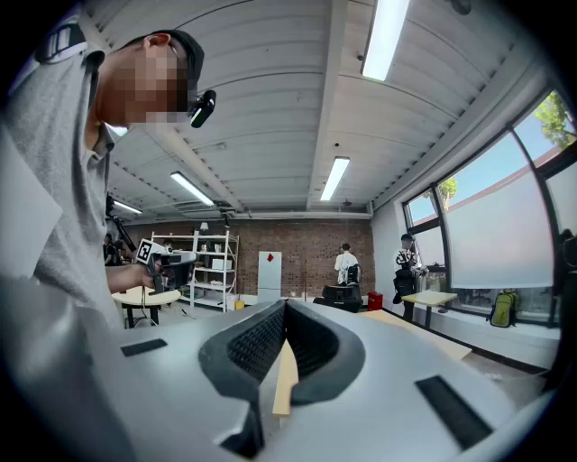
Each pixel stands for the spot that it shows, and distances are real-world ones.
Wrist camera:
The distance of pixel 265,239 from pixel 301,163 is about 2.27 m.
The distance separating pixel 302,275 and pixel 337,243 is roughly 1.31 m.
In camera coordinates, pixel 337,243 has a depth of 3.64 m.
Straight-line distance, pixel 335,257 to pixel 409,192: 2.35 m.
Seen from the camera, pixel 335,257 lies at a depth of 3.57 m.
